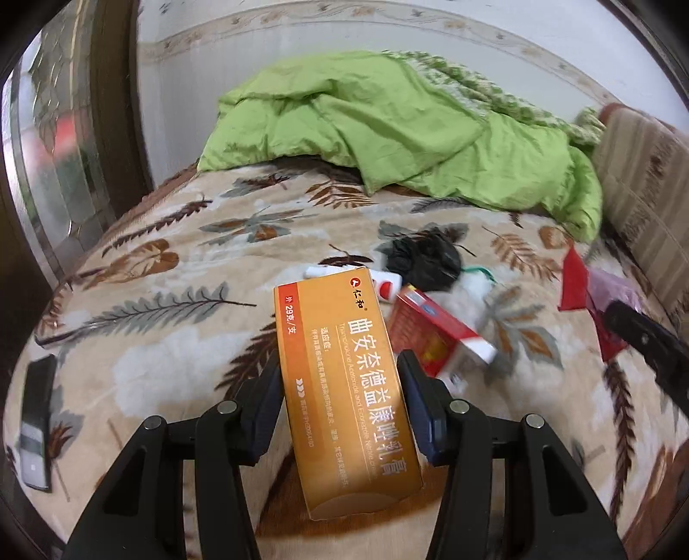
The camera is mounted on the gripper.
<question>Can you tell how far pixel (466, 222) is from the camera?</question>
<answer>434 mm</answer>
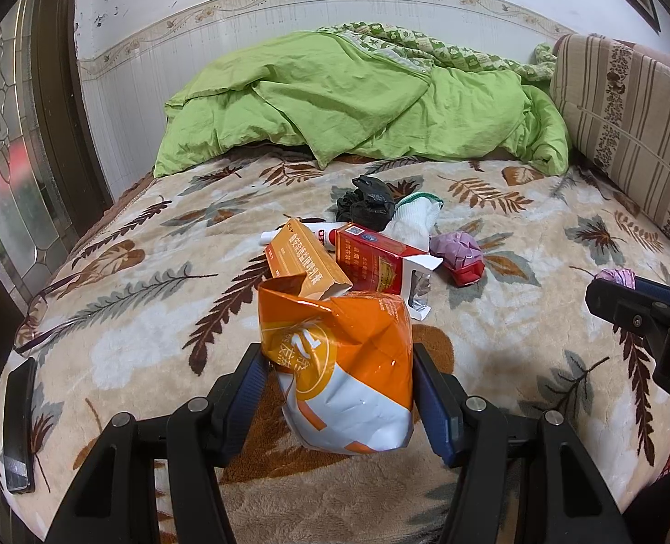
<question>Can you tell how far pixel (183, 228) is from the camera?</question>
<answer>373 mm</answer>
